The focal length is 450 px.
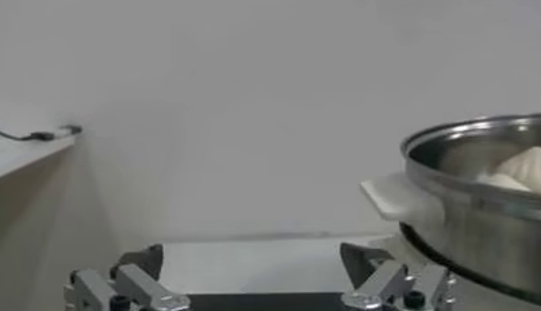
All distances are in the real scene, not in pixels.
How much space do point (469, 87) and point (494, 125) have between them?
0.716ft

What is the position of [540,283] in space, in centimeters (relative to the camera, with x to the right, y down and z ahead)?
(16.4, 7.8, 28.6)

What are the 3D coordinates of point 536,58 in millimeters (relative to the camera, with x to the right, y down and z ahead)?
(385, -141, 677)

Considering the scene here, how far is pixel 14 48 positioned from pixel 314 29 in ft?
1.630

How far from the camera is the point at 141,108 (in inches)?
28.33

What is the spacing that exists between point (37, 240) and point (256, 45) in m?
0.530

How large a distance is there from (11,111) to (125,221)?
0.899 ft

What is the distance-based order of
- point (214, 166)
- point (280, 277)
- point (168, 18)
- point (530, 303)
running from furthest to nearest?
point (214, 166) → point (168, 18) → point (280, 277) → point (530, 303)

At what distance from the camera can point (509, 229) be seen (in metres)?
0.291

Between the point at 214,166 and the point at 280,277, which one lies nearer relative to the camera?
the point at 280,277

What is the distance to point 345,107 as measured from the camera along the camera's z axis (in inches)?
27.83

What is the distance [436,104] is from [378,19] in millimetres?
157

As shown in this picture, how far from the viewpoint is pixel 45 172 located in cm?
75.1

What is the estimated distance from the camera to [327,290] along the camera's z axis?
23.45 inches

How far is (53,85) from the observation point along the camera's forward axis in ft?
2.349

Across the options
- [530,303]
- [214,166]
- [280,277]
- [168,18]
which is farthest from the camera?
[214,166]

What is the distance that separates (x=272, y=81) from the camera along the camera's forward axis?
27.64 inches

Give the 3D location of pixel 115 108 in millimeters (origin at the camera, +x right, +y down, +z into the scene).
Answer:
(-260, -78, 721)

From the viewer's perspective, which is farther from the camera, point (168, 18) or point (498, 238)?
point (168, 18)

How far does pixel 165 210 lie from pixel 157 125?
149 millimetres

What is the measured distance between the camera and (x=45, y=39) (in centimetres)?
69.9

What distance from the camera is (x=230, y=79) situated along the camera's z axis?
703 millimetres

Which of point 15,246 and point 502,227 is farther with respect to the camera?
point 15,246
